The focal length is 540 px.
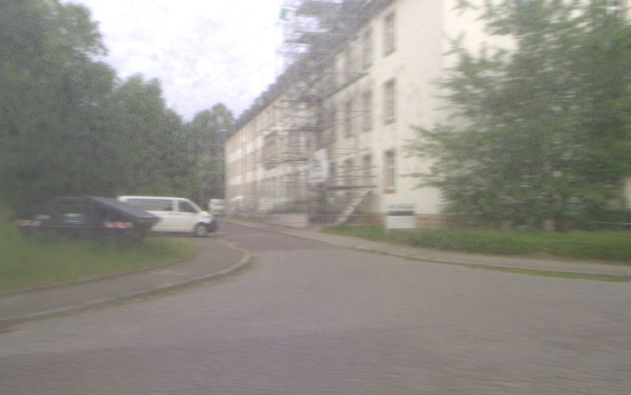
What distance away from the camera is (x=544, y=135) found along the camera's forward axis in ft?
55.9

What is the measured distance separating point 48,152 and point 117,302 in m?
33.0

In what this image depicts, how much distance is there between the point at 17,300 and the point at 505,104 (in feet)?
54.4

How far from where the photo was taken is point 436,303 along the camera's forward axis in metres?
8.46

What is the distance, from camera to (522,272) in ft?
46.0

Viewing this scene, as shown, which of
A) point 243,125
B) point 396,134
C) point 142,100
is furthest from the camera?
point 243,125

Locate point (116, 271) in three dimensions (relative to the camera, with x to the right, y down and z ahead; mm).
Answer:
(-4328, 1532, 11303)

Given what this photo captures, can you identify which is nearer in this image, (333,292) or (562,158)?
(333,292)

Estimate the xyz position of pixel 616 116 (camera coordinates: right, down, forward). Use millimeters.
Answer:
(9650, -2504, 18346)

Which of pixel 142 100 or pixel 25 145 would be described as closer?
pixel 25 145

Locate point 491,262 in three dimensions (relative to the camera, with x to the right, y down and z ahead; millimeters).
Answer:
(4792, 1714, 15204)

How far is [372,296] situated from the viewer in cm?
906

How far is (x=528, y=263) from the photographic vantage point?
1479cm

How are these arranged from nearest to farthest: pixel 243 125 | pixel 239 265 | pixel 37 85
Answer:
pixel 239 265, pixel 37 85, pixel 243 125

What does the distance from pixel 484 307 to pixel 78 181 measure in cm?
3815

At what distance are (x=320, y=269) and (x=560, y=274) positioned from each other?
19.1ft

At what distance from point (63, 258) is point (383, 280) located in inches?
272

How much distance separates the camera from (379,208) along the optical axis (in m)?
29.9

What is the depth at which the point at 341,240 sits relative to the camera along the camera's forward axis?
75.7ft

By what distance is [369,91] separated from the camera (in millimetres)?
30822

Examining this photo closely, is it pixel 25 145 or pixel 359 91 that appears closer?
pixel 359 91

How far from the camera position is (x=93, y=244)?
1232 cm

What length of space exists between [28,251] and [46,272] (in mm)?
927
